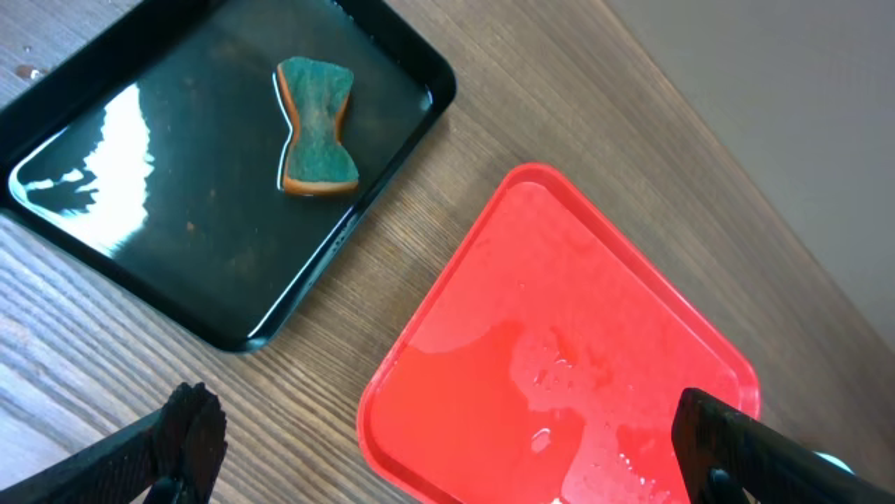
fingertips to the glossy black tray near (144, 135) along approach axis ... 22.9 cm
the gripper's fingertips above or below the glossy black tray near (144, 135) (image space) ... below
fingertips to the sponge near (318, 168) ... 25.3 cm
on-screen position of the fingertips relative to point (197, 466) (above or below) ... above
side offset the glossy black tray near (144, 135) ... 19.9 cm left
